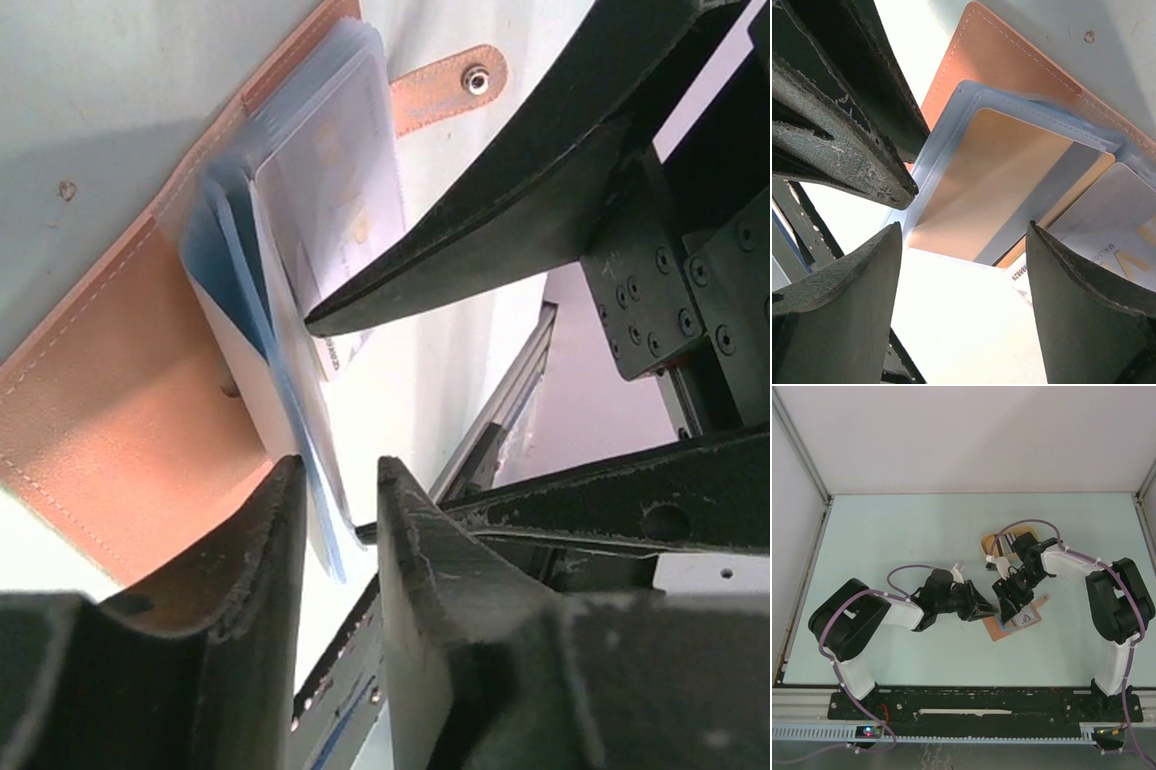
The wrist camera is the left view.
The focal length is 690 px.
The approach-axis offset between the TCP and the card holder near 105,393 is 1.3 centimetres.
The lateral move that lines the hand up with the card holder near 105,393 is 5.1 centimetres to the left.
